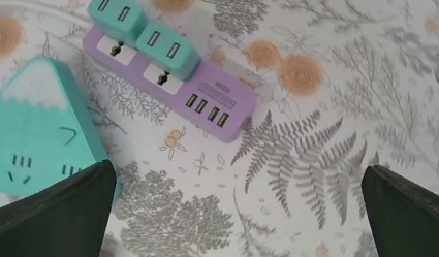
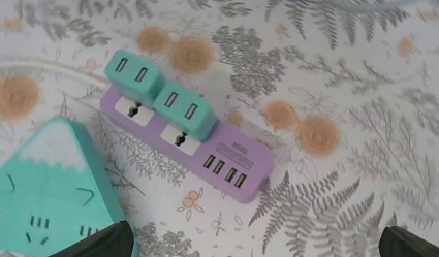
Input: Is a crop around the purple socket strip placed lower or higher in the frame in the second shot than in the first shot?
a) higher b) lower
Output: b
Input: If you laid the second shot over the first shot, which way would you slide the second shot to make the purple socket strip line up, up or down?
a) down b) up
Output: b
